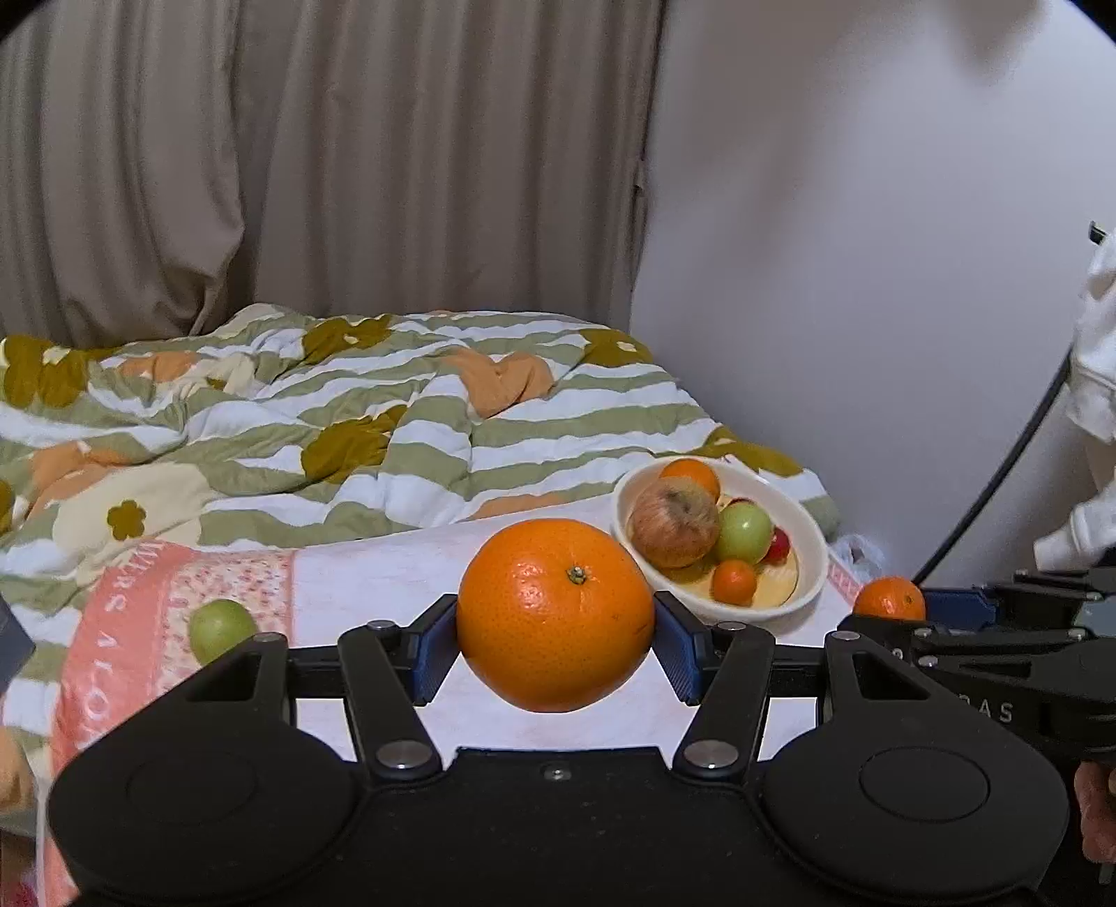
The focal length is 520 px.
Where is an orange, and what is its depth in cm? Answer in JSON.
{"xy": [556, 615], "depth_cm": 12.3}
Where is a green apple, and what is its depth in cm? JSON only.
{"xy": [222, 628], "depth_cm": 27.0}
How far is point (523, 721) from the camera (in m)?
0.301
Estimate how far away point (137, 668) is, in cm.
26.1
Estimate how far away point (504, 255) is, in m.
1.401
